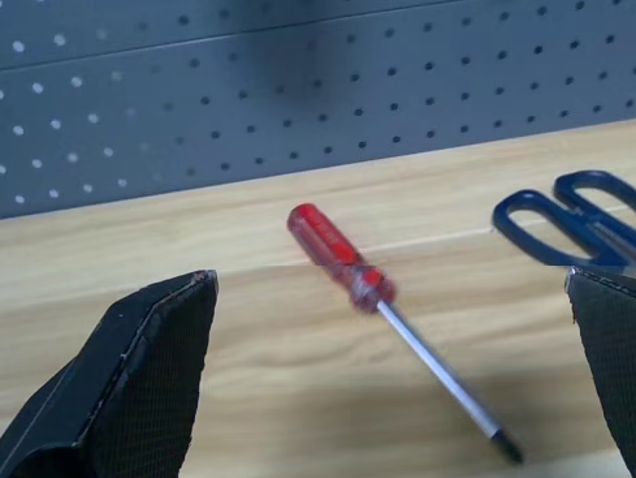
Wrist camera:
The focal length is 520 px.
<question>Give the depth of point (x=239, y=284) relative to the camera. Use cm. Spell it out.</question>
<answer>twenty-eight centimetres</answer>
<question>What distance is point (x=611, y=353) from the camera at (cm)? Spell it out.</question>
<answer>eight centimetres</answer>
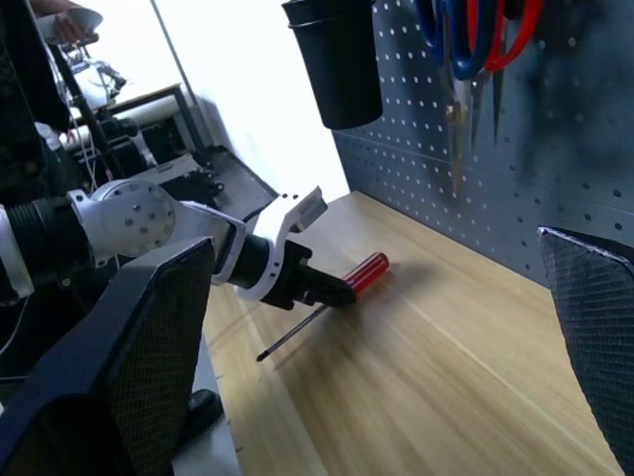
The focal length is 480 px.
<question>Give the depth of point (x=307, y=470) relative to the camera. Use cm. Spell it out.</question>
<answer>thirty-four centimetres</answer>
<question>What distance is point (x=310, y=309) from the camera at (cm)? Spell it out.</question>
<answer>fifty centimetres</answer>
